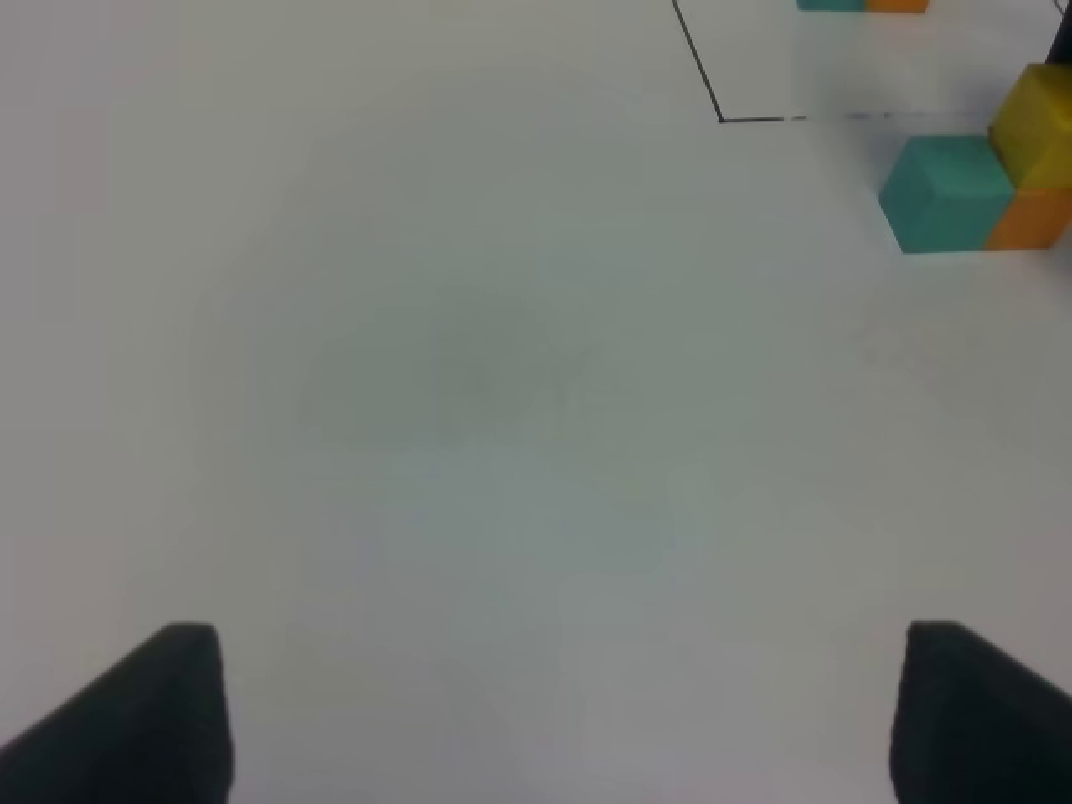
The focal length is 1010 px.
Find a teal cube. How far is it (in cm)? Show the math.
Position in the image: (947, 193)
Edge pixels: (880, 194), (1014, 194)
Apparent size = 1014 − 880 = 134 px
Physical size ≈ 6.2 cm
Depth = focal length × physical size ÷ apparent size = 1010 × 6.2 ÷ 134 = 46.7 cm
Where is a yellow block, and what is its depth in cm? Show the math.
Position in the image: (1032, 126)
Edge pixels: (1031, 66), (1031, 188)
Apparent size = 188 − 66 = 122 px
Physical size ≈ 5.4 cm
Depth = focal length × physical size ÷ apparent size = 1010 × 5.4 ÷ 122 = 44.7 cm
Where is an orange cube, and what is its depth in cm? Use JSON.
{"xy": [1035, 218], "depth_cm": 48.9}
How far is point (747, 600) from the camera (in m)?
0.378
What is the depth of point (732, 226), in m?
0.495
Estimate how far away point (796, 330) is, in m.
0.460
